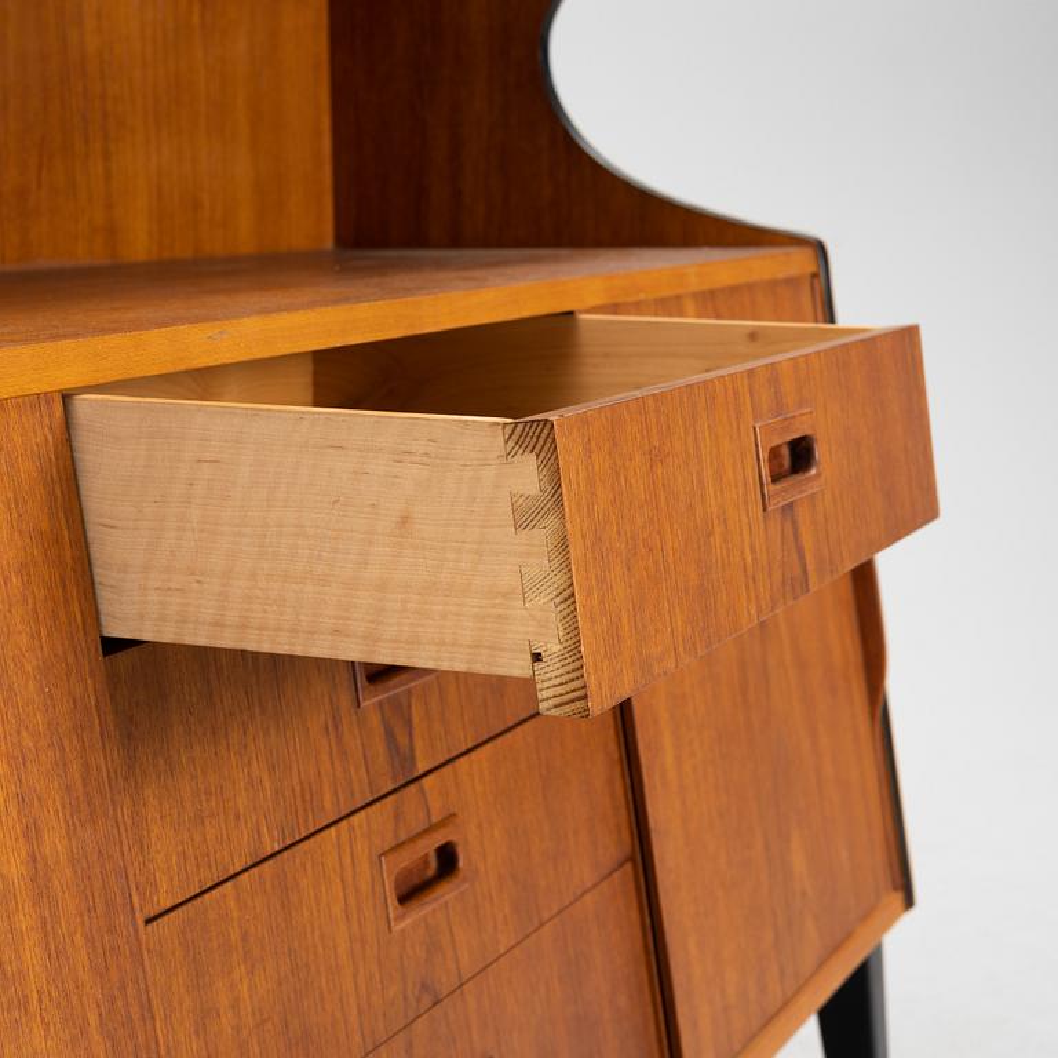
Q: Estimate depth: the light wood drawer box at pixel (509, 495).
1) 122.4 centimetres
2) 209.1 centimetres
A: 1) 122.4 centimetres
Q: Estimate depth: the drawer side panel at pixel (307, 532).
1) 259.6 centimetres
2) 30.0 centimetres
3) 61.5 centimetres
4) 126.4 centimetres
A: 4) 126.4 centimetres
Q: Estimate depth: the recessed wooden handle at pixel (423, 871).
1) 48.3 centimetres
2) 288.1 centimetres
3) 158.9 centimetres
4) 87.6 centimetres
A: 3) 158.9 centimetres
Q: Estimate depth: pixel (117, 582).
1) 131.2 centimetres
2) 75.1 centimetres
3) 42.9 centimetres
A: 1) 131.2 centimetres
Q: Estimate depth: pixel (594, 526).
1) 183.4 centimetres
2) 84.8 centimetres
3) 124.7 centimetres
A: 3) 124.7 centimetres
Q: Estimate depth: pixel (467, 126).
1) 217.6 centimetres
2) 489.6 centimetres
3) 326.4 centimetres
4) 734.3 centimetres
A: 1) 217.6 centimetres
